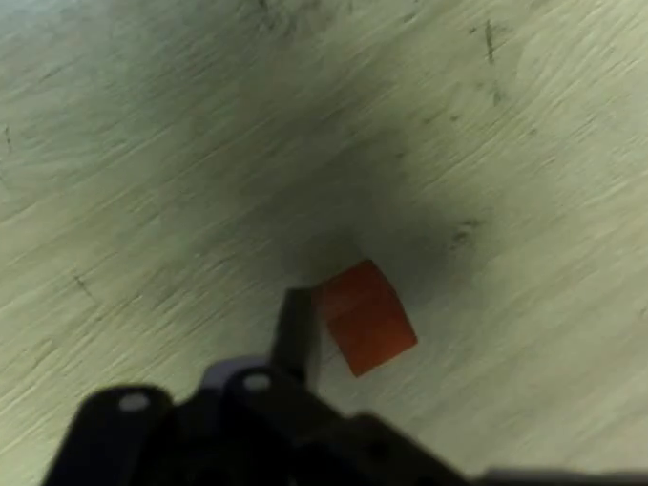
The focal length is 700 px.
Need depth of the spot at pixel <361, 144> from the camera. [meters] approximately 0.366 m
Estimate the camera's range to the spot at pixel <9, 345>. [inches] approximately 13.8 in
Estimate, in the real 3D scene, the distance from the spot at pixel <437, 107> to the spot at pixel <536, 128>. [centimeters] approximately 6.3 cm
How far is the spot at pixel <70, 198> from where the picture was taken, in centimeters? approximately 33.7 cm
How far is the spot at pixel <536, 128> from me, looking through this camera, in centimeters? approximately 39.0 cm
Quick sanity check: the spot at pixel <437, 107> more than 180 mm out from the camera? yes
